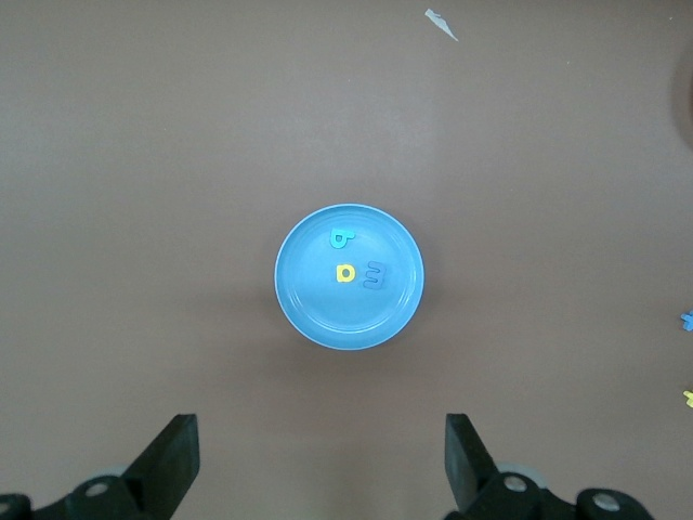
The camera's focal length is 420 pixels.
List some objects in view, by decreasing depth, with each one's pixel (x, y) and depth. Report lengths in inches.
- blue plastic letter: [375, 276], 22.5 in
- blue plate: [349, 276], 22.5 in
- yellow plastic letter: [344, 273], 22.5 in

